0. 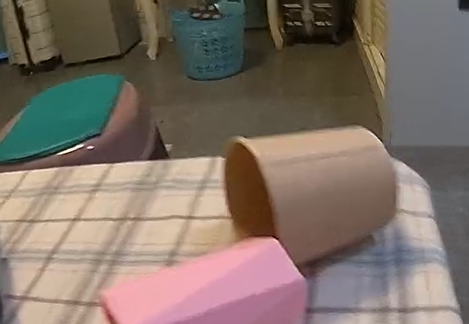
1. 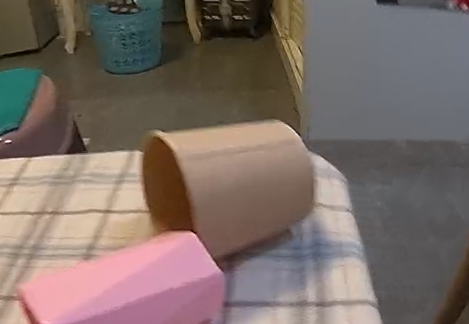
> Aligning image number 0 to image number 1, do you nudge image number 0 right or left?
left
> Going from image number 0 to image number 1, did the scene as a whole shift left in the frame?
yes
